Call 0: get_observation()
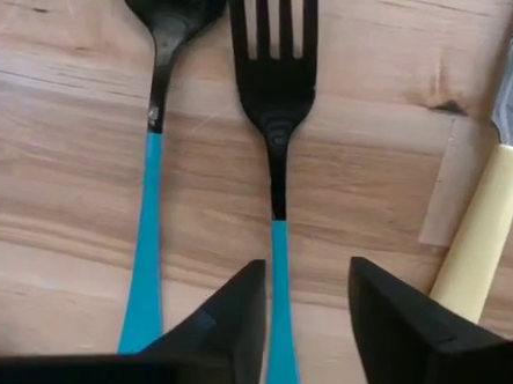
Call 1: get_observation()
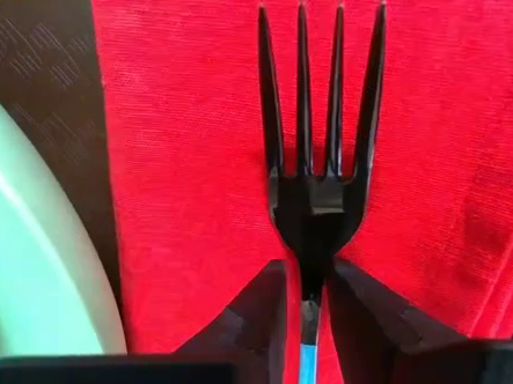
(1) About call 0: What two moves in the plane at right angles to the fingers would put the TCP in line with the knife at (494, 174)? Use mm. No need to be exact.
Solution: Right 60mm and up 25mm
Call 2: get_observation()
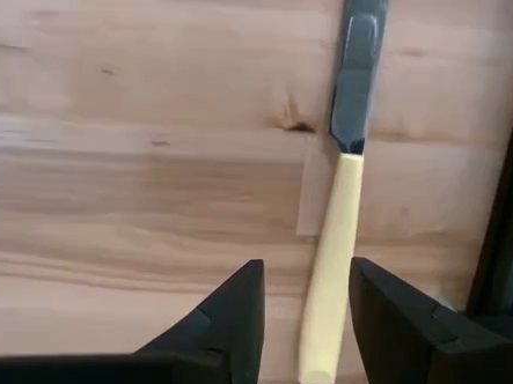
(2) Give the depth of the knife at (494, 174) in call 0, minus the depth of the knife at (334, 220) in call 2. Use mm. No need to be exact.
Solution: -45mm
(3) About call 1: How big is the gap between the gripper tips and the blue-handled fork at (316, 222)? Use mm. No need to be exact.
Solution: 21mm
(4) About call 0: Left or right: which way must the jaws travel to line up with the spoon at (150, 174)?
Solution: Left
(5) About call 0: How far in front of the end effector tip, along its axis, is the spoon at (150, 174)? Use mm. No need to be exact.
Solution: 27mm
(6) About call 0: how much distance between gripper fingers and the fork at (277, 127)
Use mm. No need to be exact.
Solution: 48mm
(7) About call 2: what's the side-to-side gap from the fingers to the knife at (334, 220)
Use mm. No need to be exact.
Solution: Right 16mm
